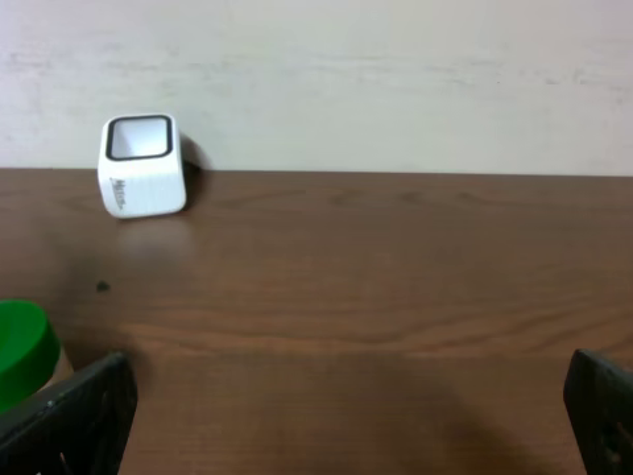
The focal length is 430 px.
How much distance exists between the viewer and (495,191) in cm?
54.8

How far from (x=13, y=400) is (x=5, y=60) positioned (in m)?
0.528

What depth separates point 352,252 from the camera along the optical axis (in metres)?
0.434

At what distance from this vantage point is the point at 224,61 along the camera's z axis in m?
0.547

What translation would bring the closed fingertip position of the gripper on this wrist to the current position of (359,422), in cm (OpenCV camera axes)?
(2.1, 8.2, 17.2)

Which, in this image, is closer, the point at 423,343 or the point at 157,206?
the point at 423,343

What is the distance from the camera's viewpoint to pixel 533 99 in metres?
0.544

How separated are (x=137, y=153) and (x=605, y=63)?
23.12 inches

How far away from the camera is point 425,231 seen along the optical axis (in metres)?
0.465

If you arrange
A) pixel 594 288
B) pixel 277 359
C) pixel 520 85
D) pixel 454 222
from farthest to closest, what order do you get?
pixel 520 85 → pixel 454 222 → pixel 594 288 → pixel 277 359

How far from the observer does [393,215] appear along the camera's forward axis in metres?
0.499

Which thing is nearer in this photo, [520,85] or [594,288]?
[594,288]

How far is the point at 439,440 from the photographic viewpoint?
255mm

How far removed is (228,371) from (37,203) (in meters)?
0.387

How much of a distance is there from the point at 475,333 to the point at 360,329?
3.58 inches

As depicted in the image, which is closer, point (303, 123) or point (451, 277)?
point (451, 277)

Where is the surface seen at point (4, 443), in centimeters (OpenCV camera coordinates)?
(-4.5, 3.0, 6.5)

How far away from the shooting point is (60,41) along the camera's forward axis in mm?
548

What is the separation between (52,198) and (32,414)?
1.842 ft

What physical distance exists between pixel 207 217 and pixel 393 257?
0.728ft

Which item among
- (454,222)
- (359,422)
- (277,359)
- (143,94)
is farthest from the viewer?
(143,94)

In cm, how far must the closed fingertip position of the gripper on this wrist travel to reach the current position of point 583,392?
5.1

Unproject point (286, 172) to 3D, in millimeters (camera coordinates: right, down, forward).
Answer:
(-41, -93, 614)

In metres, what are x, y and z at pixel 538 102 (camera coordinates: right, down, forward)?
(0.295, -0.179, 0.546)

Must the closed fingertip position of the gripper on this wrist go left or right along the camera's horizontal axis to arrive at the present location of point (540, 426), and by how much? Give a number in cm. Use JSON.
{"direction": "right", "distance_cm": 13.5}

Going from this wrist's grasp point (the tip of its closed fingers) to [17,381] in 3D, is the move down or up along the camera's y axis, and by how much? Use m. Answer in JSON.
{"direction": "down", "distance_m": 0.035}

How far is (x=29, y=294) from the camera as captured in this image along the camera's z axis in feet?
1.271
